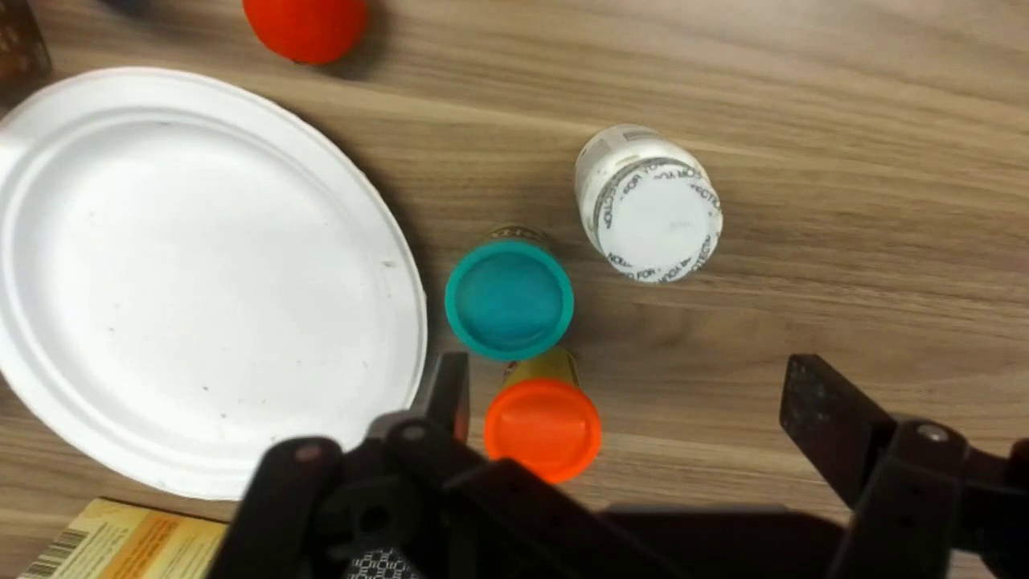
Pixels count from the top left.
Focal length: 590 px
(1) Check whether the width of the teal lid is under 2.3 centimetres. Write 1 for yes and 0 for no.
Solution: 0
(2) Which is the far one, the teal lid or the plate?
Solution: plate
